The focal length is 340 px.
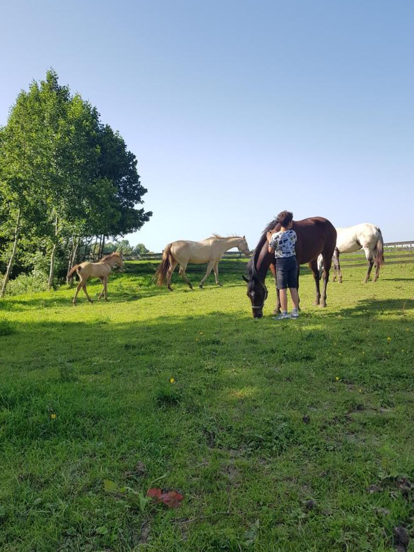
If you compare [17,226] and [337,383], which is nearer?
[337,383]

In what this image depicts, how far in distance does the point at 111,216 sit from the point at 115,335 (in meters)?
15.1

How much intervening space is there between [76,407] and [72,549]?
163 centimetres

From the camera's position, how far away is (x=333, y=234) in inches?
408

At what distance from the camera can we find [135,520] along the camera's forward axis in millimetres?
2056

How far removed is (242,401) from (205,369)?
3.75 feet

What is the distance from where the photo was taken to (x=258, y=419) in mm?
3206

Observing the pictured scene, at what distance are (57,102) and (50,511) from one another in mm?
24018

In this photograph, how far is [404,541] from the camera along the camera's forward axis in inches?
71.3

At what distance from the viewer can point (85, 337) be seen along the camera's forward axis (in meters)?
7.42

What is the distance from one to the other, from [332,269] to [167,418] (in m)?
20.5

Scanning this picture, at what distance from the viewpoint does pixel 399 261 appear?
822 inches

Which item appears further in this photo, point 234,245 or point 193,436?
point 234,245

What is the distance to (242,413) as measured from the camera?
11.1 feet

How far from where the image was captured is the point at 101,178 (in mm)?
23536

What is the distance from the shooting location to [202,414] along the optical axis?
3345 millimetres

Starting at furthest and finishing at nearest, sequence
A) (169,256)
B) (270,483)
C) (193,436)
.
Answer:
1. (169,256)
2. (193,436)
3. (270,483)

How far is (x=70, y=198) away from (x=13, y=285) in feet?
23.0

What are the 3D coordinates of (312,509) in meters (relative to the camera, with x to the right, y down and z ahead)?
(0.64, 1.43, 2.08)

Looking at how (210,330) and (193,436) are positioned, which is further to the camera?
(210,330)

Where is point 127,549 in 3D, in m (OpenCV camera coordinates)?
(-0.43, 1.50, 1.86)

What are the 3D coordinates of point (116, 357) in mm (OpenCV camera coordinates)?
(-1499, 1351, 5634)

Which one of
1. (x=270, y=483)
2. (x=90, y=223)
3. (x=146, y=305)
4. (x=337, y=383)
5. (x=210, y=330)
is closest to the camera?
(x=270, y=483)
